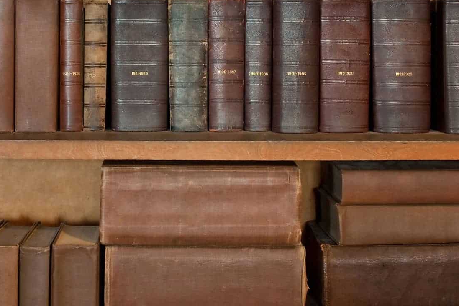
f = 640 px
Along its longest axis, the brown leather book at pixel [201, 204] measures 358 mm.
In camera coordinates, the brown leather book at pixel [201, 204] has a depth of 1158 mm.
